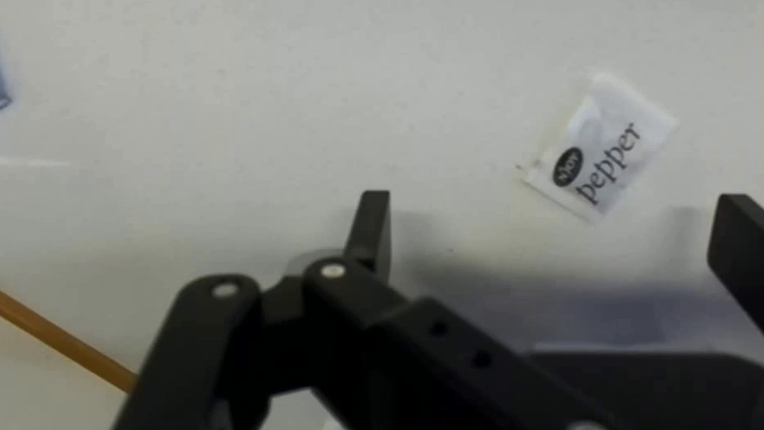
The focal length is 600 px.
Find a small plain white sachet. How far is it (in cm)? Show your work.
Position in the image: (597, 157)
Opposite edges: (563, 205), (639, 93)
Size in the image = √((639 − 563)² + (205 − 93)²) = 135 px
Actual size ≈ 3.9 cm
Depth = focal length × actual size / size in the image = 600 × 3.9 / 135 = 17.3 cm
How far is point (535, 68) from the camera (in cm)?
16.6
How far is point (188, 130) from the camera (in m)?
0.178
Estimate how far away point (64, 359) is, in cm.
20.6
